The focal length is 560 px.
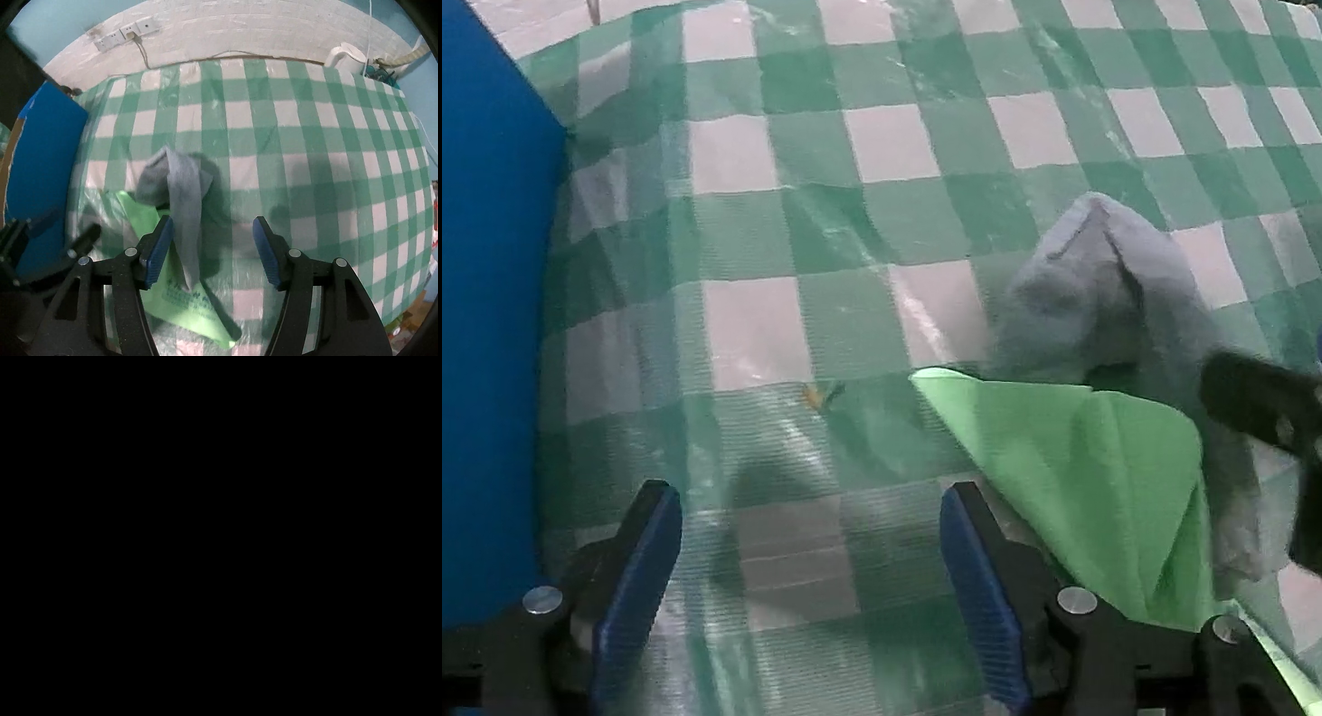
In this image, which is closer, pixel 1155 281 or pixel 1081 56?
pixel 1155 281

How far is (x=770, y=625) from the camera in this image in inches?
5.50

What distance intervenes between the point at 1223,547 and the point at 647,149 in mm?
257

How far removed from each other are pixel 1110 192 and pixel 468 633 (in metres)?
0.237

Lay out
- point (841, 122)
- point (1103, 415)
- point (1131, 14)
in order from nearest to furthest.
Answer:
point (1103, 415) → point (841, 122) → point (1131, 14)

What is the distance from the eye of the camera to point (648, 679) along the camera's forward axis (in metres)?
0.135

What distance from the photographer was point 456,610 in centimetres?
10.2

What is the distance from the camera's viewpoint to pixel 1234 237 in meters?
0.202

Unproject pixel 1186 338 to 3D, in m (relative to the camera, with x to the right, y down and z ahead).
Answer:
(0.107, -0.006, 0.174)

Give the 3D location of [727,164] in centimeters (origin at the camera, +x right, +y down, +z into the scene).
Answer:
(-5.4, -6.9, 18.4)

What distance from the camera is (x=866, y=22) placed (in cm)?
20.8

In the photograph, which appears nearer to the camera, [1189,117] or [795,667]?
[795,667]

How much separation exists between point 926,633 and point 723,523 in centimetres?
6.7

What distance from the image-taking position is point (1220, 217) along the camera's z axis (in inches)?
8.04

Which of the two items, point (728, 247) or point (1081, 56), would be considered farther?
point (1081, 56)

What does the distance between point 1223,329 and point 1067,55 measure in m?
0.135

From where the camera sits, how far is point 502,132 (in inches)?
5.98

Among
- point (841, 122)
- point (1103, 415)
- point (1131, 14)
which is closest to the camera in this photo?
point (1103, 415)

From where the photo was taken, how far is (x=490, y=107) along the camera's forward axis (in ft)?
0.469

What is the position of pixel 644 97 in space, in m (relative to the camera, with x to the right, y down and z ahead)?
(-0.095, -0.108, 0.195)

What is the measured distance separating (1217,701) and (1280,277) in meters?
0.209

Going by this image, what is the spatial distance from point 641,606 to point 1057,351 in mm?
147

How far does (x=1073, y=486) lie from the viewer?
16.2 cm
